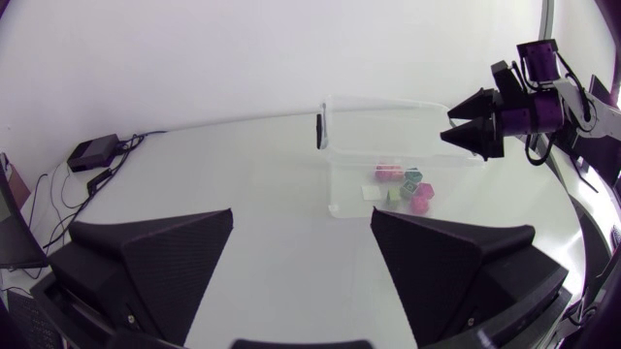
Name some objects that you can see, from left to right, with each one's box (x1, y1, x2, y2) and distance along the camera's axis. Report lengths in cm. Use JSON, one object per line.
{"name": "clear plastic container", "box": [320, 96, 483, 218], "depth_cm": 27.2}
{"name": "pink block", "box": [375, 165, 405, 181], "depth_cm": 30.3}
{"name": "green block", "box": [386, 187, 401, 206], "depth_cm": 35.3}
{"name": "green block", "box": [400, 180, 417, 200], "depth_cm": 33.0}
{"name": "green block", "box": [405, 168, 423, 183], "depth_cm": 30.1}
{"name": "pink block", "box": [410, 196, 429, 215], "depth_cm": 36.6}
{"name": "pink block", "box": [414, 182, 435, 200], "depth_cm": 33.1}

